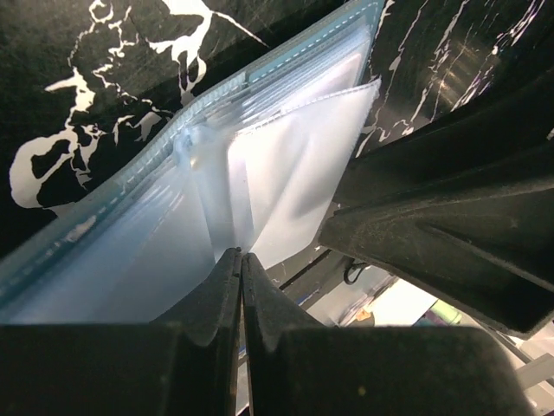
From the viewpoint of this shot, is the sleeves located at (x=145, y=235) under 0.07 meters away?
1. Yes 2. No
2
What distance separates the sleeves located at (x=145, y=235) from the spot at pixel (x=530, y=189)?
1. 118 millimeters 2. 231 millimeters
1
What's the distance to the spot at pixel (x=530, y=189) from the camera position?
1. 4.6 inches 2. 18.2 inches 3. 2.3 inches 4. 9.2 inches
1
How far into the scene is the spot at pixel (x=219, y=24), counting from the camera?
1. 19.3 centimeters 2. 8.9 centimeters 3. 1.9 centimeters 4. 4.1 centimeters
2
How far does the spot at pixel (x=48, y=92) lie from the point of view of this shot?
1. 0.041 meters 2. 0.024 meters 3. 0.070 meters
3
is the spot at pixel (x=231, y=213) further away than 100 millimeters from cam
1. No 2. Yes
2
